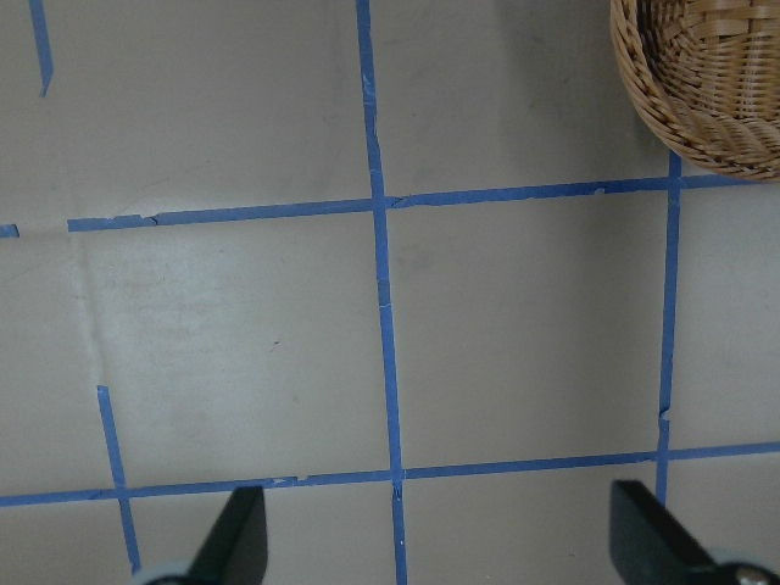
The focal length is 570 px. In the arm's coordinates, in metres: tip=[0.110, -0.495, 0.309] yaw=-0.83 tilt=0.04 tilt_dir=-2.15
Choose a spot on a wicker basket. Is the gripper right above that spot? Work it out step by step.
Wicker basket: pixel (697, 60)
Where the gripper would land: (404, 306)
Gap right in the picture ≈ 0.221 m
Gap up in the picture ≈ 0.184 m
Picture right, in the arm's axes = (cos(yaw), sin(yaw)) = (cos(-0.83), sin(-0.83)) = (0.675, -0.738)
Picture up, in the arm's axes = (-sin(yaw), cos(yaw)) = (0.738, 0.675)
Move = gap right × picture right + gap up × picture up = 0.221 × (0.675, -0.738) + 0.184 × (0.738, 0.675) = (0.285, -0.039) m
Target = tip + move = (0.110, -0.495) + (0.285, -0.039) = (0.395, -0.534) m
Length of the move = √(0.285² + (-0.039)²) = 0.288 m
Lined up (within 0.02 m)? 0.288 ≥ 0.02, so no
